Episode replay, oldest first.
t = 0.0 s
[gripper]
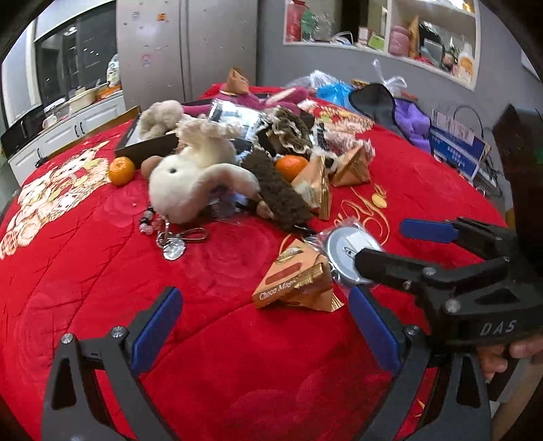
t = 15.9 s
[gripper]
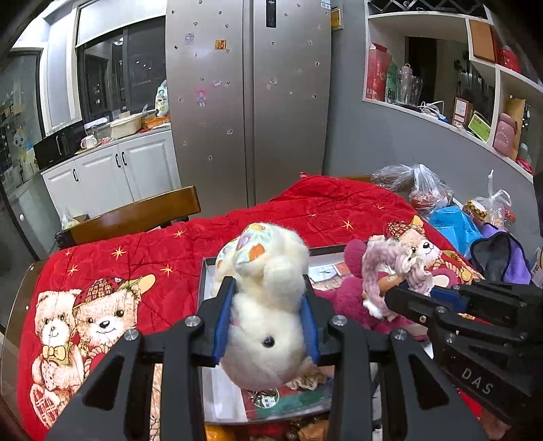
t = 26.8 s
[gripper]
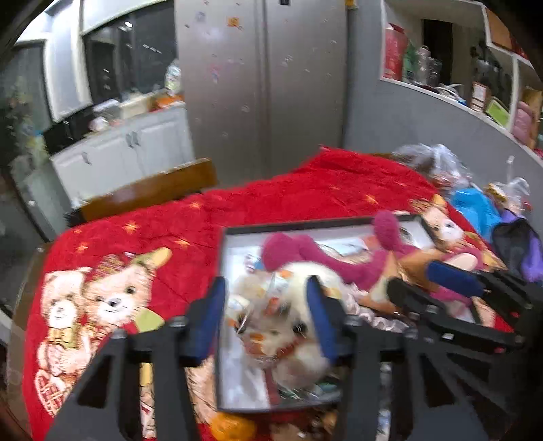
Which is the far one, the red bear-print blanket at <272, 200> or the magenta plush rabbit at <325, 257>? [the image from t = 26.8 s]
red bear-print blanket
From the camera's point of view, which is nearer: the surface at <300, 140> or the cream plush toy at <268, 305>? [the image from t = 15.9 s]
cream plush toy at <268, 305>
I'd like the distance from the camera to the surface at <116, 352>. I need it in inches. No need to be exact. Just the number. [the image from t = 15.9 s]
2
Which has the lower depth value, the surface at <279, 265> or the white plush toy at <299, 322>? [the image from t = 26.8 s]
white plush toy at <299, 322>
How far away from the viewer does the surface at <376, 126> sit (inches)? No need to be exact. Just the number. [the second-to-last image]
33
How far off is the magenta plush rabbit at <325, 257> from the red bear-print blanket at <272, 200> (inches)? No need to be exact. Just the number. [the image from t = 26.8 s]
7
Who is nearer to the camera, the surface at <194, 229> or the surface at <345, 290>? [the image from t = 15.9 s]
surface at <345, 290>
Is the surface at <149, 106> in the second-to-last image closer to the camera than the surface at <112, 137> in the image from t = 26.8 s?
no
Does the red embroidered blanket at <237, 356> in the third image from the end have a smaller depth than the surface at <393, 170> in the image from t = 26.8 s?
yes
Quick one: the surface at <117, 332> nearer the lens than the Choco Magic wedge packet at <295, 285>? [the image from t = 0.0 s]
yes
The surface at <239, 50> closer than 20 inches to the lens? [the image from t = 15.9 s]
no
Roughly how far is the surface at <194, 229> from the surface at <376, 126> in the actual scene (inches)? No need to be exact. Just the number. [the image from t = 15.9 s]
38
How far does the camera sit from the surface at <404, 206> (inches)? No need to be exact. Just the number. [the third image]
13
